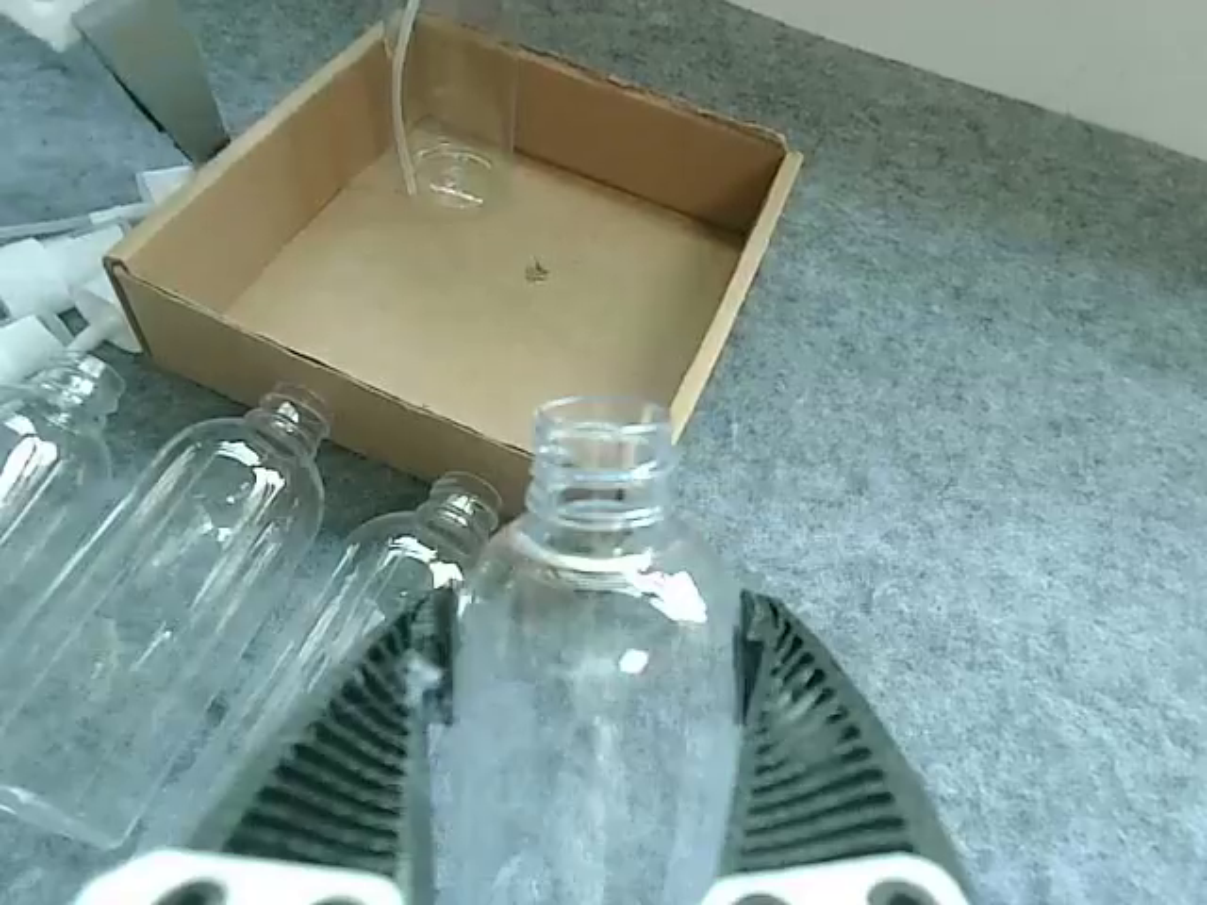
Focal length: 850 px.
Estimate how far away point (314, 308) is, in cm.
26.8
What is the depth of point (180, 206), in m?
0.229
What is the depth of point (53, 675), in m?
0.198
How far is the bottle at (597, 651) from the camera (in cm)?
11.4
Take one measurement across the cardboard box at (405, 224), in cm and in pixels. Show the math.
Actual size ≈ 15.2 cm
Edges: (227, 149), (717, 356)
Size in the image = √((717 − 227)² + (356 − 149)²) = 532 px
